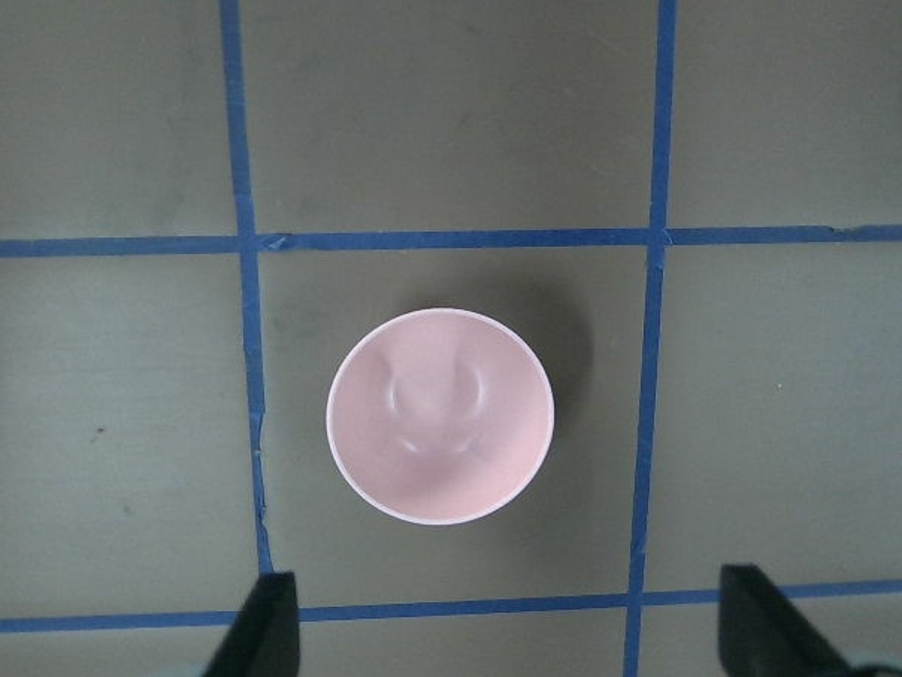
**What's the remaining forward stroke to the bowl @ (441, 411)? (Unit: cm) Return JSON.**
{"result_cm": 25.6}

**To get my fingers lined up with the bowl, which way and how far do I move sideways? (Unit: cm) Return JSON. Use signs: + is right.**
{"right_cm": -2.1}

